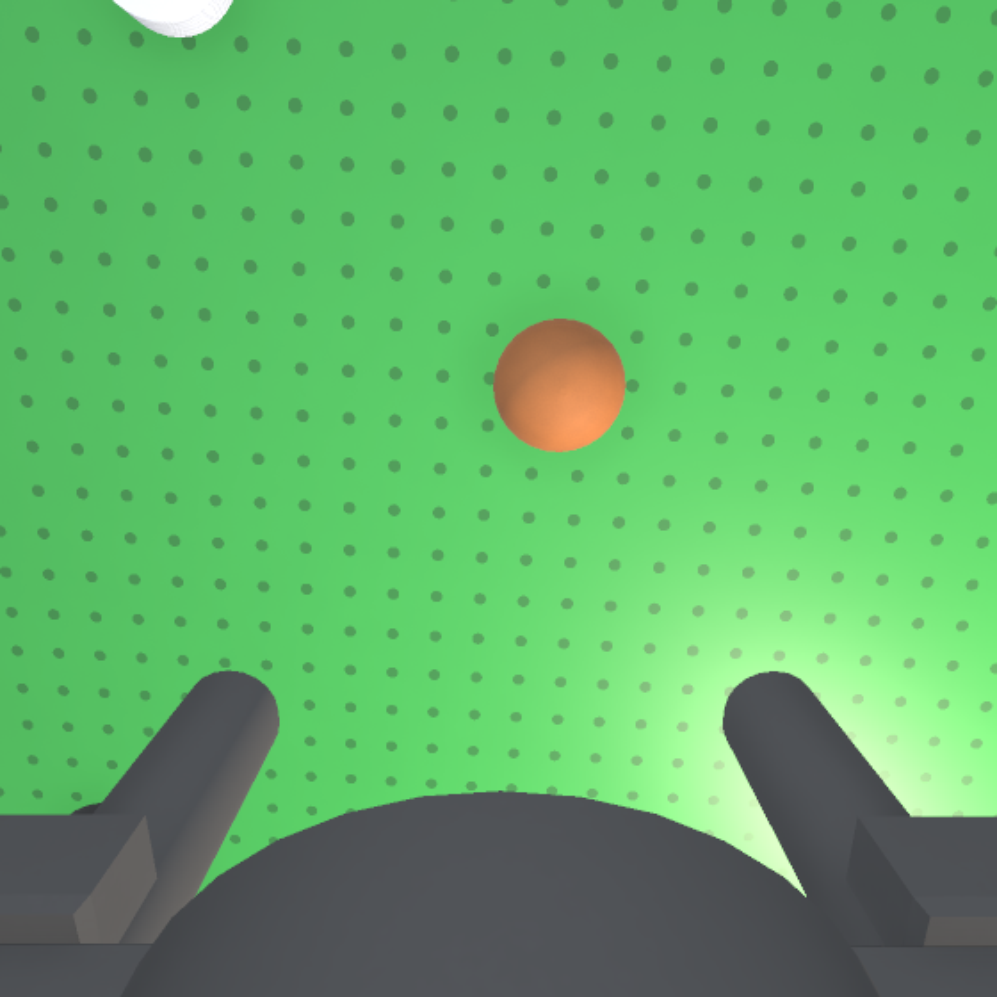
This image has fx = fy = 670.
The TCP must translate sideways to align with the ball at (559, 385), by 0.028 meters right.
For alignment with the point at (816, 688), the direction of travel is right.
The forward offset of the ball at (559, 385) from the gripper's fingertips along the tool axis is 0.233 meters.
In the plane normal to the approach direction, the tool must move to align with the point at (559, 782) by 0.040 meters right and 0.255 meters down.
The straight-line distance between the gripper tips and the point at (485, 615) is 0.326 meters.
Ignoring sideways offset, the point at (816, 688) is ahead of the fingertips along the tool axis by 0.291 meters.
